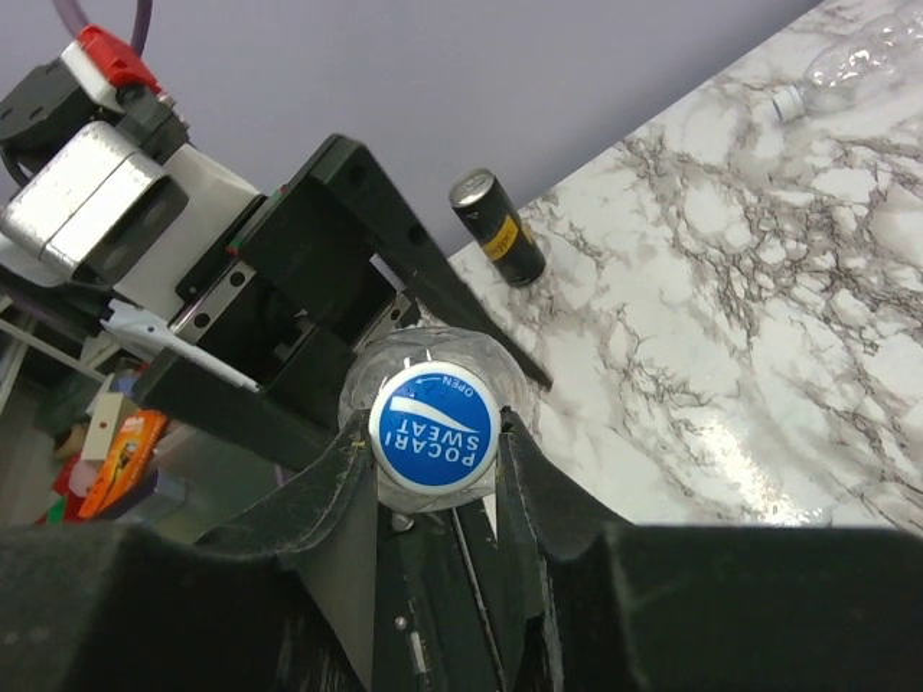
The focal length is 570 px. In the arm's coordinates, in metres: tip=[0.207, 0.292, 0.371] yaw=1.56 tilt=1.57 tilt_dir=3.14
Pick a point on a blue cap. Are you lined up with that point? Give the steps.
Blue cap: at (434, 424)
Going straight down, the gripper lands at: (700, 663)
Gap right in the image ≈ 0.007 m (as if seen from straight overhead; perspective puts the point's pixel left of the landing spot)
Gap up in the image ≈ -0.010 m (as if seen from straight overhead; perspective puts the point's pixel above the landing spot)
Image right, in the arm's axes = (cos(yaw), sin(yaw)) = (cos(1.56), sin(1.56)) = (0.011, 1.000)
Image up, in the arm's axes = (-sin(yaw), cos(yaw)) = (-1.000, 0.011)
Move = gap right × image right + gap up × image up = 0.007 × (0.011, 1.000) + (-0.010) × (-1.000, 0.011) = (0.010, 0.007) m
Goal = tip + move = (0.207, 0.292) + (0.010, 0.007) = (0.217, 0.299) m
Length of the move = √(0.010² + 0.007²) = 0.012 m
Lined up (within 0.02 m)? 0.012 < 0.02, so yes
